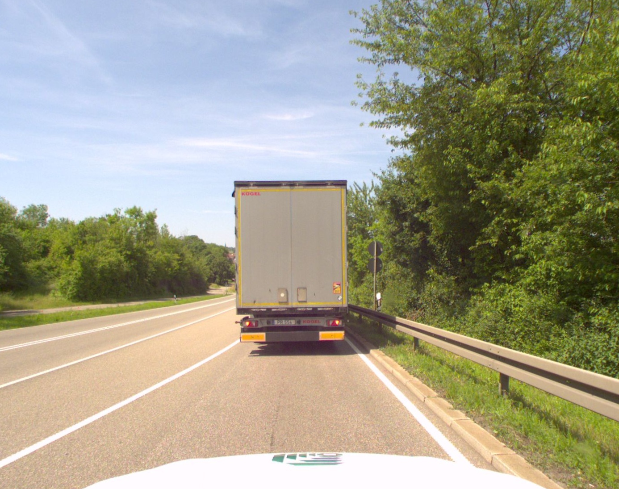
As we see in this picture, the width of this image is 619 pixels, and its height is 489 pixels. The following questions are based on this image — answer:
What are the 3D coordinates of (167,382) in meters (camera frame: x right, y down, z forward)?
(-2.37, 2.27, 6.98)

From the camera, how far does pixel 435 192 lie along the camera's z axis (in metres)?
13.5

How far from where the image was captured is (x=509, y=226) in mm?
10645

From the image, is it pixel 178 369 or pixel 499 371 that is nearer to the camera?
pixel 499 371

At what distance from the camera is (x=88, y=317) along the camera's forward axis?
24.5 meters

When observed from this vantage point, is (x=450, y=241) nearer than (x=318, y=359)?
No

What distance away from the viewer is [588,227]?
717cm

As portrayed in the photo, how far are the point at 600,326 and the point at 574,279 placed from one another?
115cm

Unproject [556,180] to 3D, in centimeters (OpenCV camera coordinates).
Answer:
(473, -119, 857)

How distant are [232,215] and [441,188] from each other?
6.66m

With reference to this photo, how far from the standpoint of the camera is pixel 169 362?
8877 millimetres

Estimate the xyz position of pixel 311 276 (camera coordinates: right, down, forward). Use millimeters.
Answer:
(52, 742, 10019)

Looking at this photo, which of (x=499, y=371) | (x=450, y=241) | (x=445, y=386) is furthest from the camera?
(x=450, y=241)

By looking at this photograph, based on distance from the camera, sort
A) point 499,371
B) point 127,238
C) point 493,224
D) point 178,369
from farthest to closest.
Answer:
point 127,238 > point 493,224 > point 178,369 > point 499,371

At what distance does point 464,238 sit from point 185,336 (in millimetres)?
9556

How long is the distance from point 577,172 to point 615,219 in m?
1.10

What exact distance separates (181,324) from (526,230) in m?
14.3

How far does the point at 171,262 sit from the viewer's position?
250 ft

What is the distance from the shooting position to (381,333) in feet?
42.5

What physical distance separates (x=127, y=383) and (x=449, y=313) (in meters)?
10.1

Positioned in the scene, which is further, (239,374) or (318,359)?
(318,359)

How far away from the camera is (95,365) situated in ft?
28.1

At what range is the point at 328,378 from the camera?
23.6 feet
